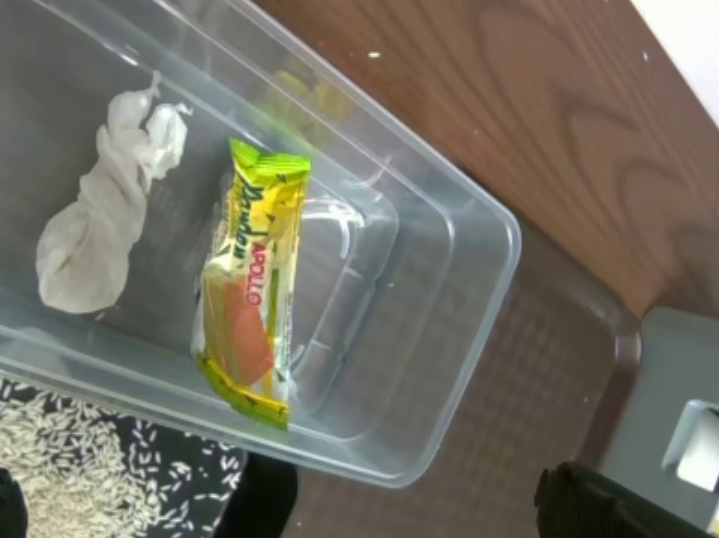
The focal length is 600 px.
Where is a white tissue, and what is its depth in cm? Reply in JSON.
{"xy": [93, 230], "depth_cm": 24.7}
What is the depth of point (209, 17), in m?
0.253
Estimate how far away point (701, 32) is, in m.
0.487
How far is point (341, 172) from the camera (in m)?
0.329
